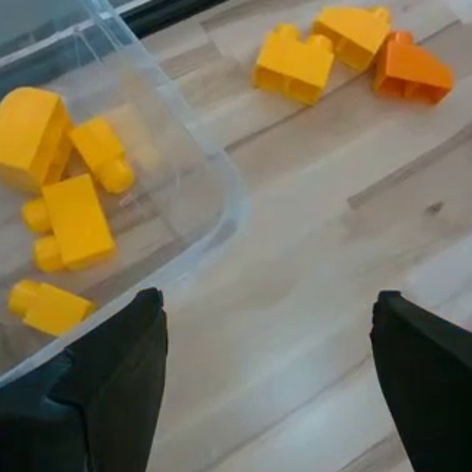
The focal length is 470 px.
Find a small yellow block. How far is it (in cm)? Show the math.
Pixel: (51, 309)
Opposite edges: (40, 329), (57, 287)
Apparent size = sqrt((57 - 40)**2 + (329 - 287)**2) = 45 px
Actual size ~ 3.2 cm
Distance from the camera = focal length * actual size / apparent size = 470 * 3.2 / 45 = 33.4 cm
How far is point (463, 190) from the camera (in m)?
0.430
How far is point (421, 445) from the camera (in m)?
0.083
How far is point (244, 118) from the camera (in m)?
0.429
